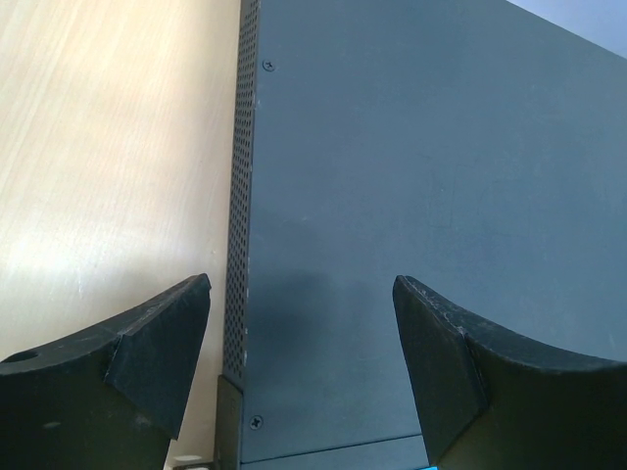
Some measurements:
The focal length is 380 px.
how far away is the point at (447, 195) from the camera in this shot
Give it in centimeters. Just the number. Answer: 22.3
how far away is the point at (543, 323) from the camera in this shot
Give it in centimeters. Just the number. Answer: 24.0
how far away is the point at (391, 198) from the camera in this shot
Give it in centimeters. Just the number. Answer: 20.6
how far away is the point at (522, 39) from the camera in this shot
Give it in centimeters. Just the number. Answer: 27.3
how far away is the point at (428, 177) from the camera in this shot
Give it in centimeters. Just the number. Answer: 21.9
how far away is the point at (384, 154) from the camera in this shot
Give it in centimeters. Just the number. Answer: 20.8
